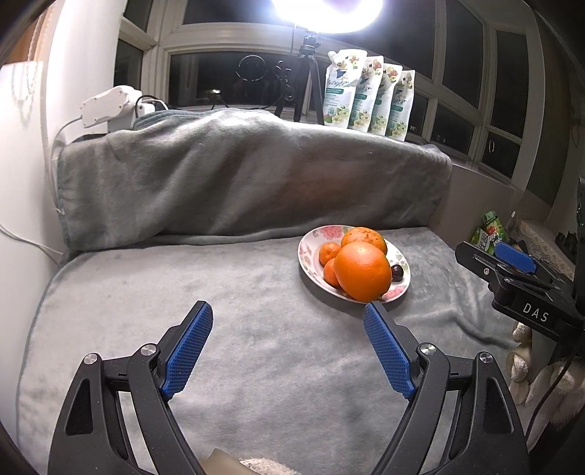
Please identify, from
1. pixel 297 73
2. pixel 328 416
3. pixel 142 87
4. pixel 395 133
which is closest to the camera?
pixel 328 416

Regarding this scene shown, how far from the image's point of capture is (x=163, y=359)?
67mm

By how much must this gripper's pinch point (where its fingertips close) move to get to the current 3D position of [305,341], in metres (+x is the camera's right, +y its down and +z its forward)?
(0.020, 0.077, 0.109)

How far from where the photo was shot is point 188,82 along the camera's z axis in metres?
0.783

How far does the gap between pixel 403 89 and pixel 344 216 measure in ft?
1.436

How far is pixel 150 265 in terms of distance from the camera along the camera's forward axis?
301 millimetres

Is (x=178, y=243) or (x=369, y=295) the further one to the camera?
(x=178, y=243)

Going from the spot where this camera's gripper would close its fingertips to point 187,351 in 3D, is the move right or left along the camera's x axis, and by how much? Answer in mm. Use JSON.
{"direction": "left", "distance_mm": 42}

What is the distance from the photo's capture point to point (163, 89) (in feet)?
2.386

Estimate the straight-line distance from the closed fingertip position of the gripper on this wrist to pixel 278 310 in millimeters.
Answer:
151

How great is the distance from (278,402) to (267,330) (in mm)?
88

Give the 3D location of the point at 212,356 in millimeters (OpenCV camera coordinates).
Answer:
(-81, 121, 209)

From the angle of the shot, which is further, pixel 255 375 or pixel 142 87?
pixel 142 87

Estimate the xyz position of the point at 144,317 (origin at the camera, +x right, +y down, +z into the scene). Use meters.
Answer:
(-0.180, 0.093, 0.229)

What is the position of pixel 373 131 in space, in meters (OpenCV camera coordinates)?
(0.234, -0.306, 0.530)

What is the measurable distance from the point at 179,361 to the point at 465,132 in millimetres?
2118

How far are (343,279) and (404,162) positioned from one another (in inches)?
11.68

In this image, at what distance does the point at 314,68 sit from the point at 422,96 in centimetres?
122.1

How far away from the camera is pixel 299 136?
314 millimetres

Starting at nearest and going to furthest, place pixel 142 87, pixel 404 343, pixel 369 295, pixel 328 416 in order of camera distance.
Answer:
pixel 404 343, pixel 328 416, pixel 369 295, pixel 142 87

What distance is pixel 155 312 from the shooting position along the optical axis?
0.239 metres

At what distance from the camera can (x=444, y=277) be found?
349 millimetres

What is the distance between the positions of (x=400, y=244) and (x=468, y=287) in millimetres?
172

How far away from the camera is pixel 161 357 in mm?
68

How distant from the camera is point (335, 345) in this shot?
0.775 feet

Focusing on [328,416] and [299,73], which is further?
[299,73]

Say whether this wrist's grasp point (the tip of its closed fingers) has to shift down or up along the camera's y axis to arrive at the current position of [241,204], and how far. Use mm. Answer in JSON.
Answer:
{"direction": "up", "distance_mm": 97}
